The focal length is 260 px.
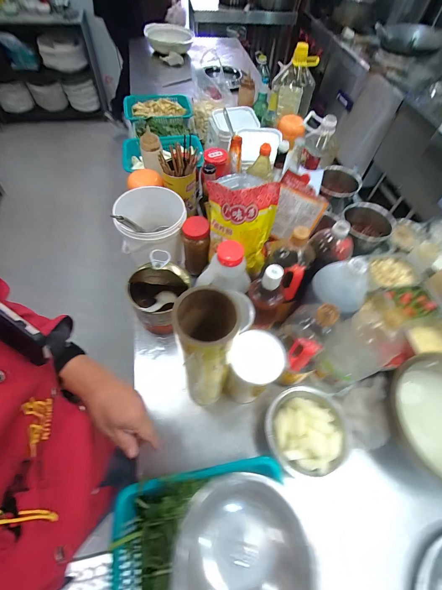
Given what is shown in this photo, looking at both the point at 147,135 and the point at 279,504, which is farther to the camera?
the point at 147,135

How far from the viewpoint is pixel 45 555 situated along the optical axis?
21.7cm

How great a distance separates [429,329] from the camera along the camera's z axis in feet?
2.415

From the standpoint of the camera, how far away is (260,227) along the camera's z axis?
0.631m

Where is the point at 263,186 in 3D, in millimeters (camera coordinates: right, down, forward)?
(92, -236, 575)

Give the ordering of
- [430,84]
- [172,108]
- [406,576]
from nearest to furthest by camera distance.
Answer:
[406,576]
[172,108]
[430,84]

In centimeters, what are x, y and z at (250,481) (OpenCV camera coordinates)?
(4.1, 25.3, 35.8)

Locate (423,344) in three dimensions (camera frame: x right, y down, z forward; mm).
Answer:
(555, 135, 723)

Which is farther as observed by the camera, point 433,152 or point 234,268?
point 433,152

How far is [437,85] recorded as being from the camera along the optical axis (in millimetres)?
1890

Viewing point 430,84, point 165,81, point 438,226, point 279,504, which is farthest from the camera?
point 430,84

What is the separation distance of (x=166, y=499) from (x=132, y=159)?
1086mm

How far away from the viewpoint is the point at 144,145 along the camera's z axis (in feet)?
2.672

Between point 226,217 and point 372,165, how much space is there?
2077 millimetres

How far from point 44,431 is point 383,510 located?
703 millimetres

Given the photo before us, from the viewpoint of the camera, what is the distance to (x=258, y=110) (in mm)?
1115

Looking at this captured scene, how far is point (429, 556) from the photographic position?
507 millimetres

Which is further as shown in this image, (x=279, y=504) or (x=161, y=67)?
(x=161, y=67)

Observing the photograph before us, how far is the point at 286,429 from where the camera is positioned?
566 millimetres

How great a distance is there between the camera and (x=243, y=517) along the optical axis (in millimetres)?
366

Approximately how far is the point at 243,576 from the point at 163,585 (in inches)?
6.69

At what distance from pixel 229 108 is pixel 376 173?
1642 mm
